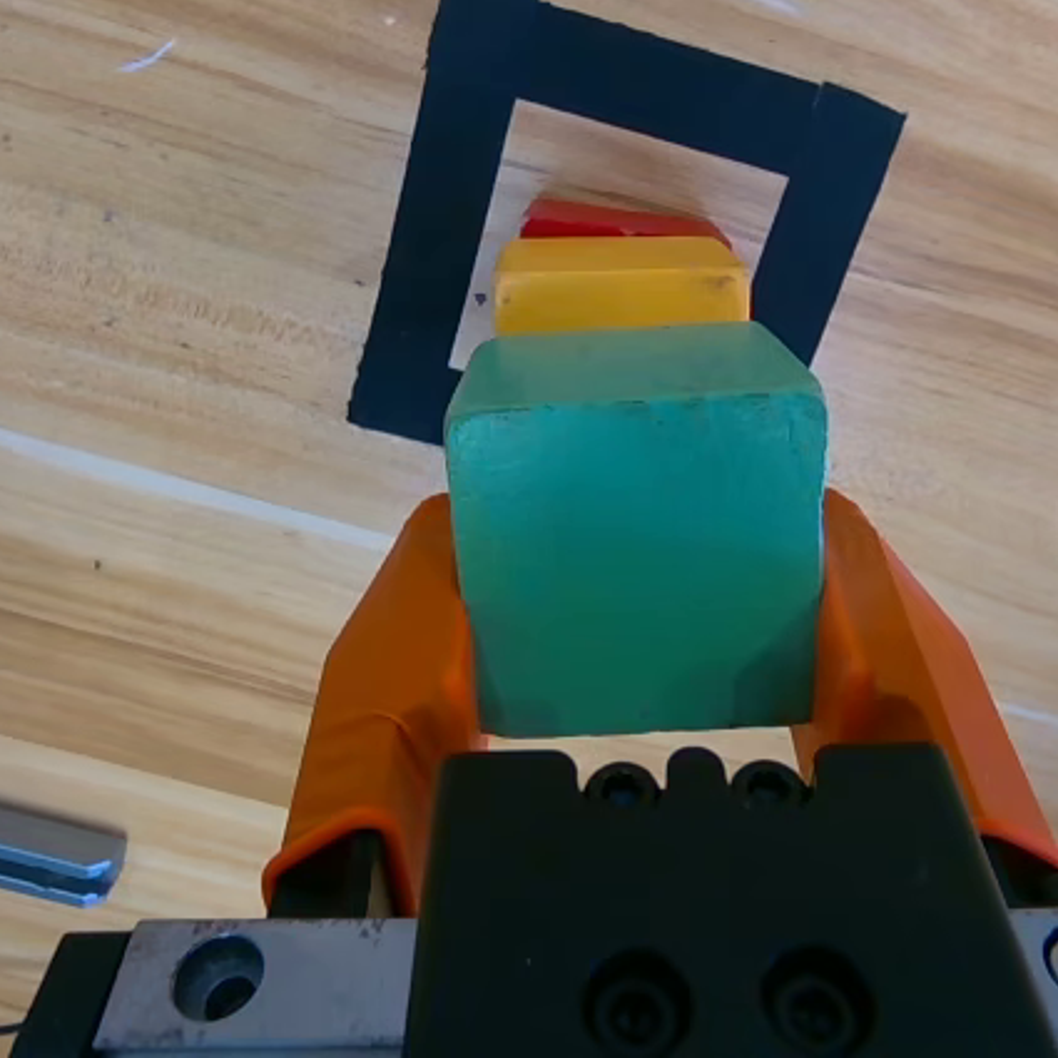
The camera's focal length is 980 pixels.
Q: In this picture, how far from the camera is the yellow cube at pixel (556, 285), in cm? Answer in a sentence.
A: The camera sees the yellow cube at pixel (556, 285) at a depth of 14.9 cm.
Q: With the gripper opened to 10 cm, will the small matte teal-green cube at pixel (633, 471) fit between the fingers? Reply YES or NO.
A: YES
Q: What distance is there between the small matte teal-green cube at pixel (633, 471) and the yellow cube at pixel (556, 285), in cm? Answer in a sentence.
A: A string stretched from the small matte teal-green cube at pixel (633, 471) to the yellow cube at pixel (556, 285) would measure 4.8 cm.
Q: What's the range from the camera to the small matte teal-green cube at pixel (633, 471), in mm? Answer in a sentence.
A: From the viewpoint of this photo, the small matte teal-green cube at pixel (633, 471) is 111 mm away.
